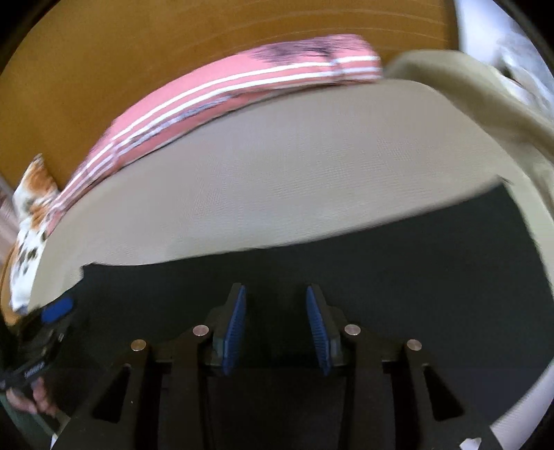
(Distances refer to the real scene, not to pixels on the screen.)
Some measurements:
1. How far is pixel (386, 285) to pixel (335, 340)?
approximately 8.0 centimeters
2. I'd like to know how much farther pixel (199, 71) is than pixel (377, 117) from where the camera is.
approximately 6.1 centimeters
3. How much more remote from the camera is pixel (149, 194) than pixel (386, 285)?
approximately 14.8 centimeters
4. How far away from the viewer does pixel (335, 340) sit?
approximately 7.2 centimeters
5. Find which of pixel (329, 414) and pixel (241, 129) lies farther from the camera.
pixel (241, 129)
